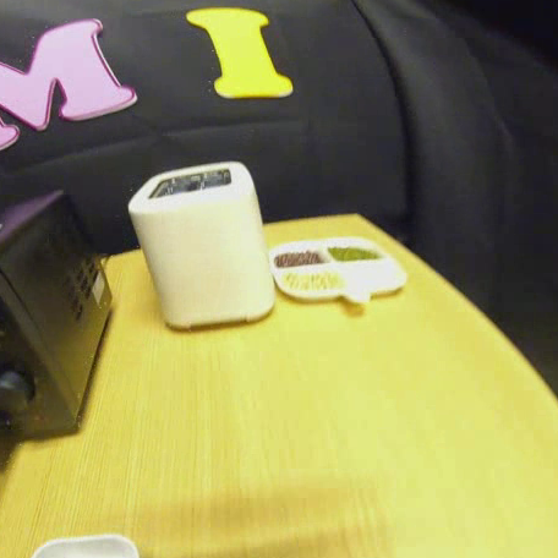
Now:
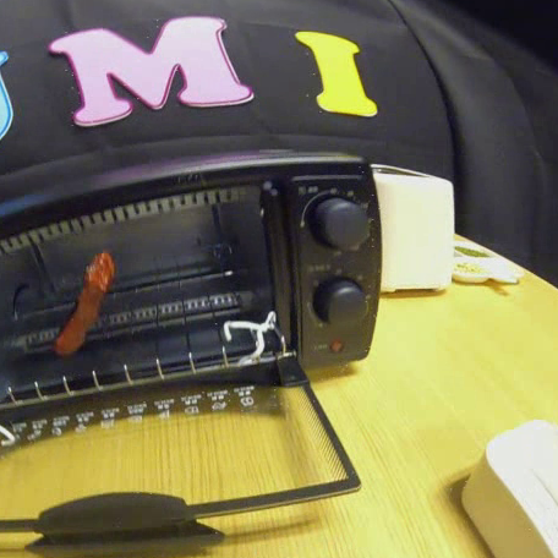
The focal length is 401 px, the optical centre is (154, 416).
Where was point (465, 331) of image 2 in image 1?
[251, 372]
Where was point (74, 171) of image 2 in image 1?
out of view
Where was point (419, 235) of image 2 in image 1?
[204, 262]
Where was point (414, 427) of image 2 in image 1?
[85, 494]
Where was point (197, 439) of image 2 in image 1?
out of view
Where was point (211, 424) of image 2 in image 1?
out of view
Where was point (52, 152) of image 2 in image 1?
out of view
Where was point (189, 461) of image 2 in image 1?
out of view
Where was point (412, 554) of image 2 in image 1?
out of view
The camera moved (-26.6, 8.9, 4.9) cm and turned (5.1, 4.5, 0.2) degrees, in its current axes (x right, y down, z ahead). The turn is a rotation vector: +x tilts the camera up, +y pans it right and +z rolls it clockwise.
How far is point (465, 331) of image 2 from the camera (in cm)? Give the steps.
In image 1: (251, 372)
Lens distortion: too large to triangulate
Depth ≈ 31.8 cm
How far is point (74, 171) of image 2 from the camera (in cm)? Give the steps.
In image 1: out of view, so can't triangulate
Depth ≈ 62.7 cm
